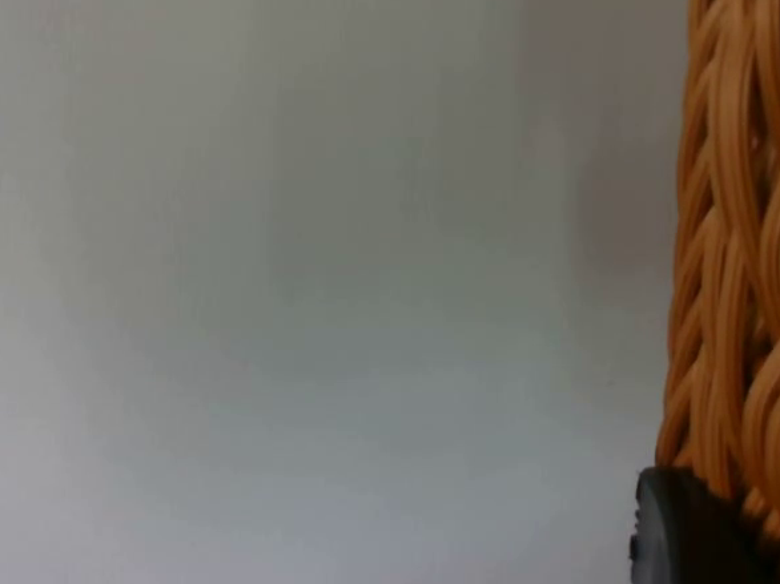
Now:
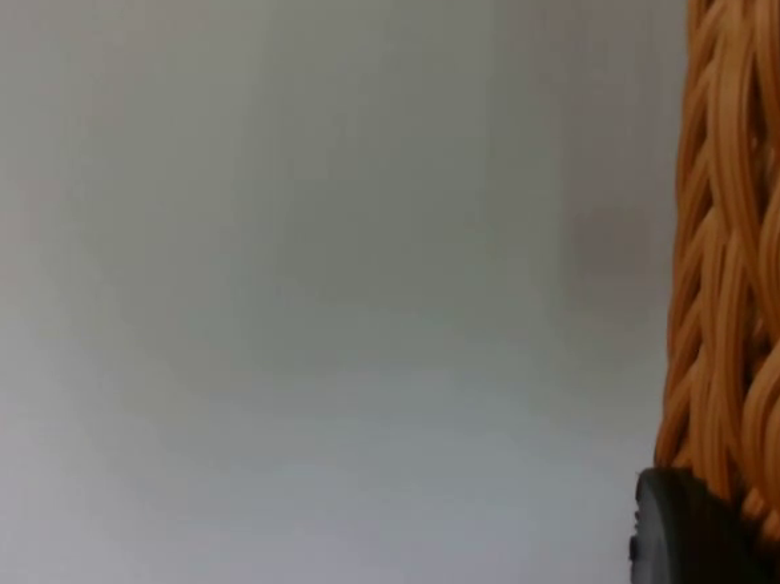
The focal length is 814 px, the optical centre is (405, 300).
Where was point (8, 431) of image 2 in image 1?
[11, 315]
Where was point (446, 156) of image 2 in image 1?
[469, 25]
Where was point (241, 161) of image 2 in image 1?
[248, 26]
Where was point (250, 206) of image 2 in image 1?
[259, 77]
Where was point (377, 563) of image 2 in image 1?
[398, 459]
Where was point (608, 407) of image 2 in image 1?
[638, 303]
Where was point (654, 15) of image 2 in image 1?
out of view
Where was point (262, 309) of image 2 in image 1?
[274, 190]
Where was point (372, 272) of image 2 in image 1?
[389, 152]
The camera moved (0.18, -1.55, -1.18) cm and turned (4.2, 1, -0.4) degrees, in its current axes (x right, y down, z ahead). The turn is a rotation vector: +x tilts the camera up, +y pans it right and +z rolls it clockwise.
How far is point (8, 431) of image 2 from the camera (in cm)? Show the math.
Same point in image 1: (11, 315)
Lens distortion: small
With the camera's turn undone = (11, 315) rotated by (-4.2, -1, 0.4) degrees = (-9, 372)
Parallax in y = 372 - 431 = -59 px
Pixels from centre = 372 - 300 = 72 px
Depth = (focal length · move down - pixels from centre · move ahead) / parallax = (814 · (-1.55) - 72 · (-1.18)) / (-59) = (-1261.7 - (-84.96)) / (-59) = -1176.74 / (-59) = 19.9 cm
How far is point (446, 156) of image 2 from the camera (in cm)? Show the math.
Same point in image 1: (469, 25)
Lens distortion: small
With the camera's turn undone = (469, 25) rotated by (-4.2, -1, 0.4) degrees = (455, 91)
Parallax in y = 91 - 156 = -65 px
Pixels from centre = 91 - 300 = -209 px
Depth = (focal length · move down - pixels from centre · move ahead) / parallax = (814 · (-1.55) - (-209) · (-1.18)) / (-65) = (-1261.7 - 246.62) / (-65) = -1508.32 / (-65) = 23.2 cm
